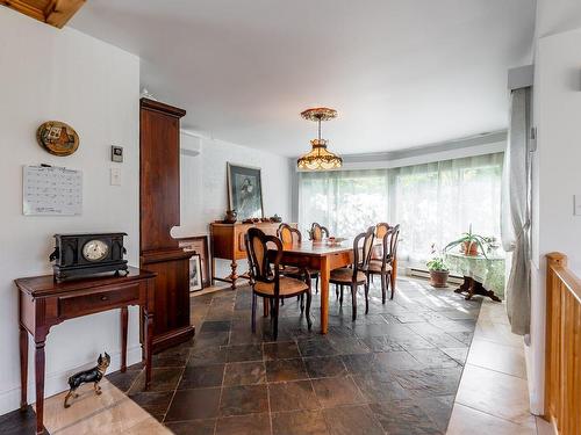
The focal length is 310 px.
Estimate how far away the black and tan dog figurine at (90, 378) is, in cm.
187.0
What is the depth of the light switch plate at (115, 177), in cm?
220.3
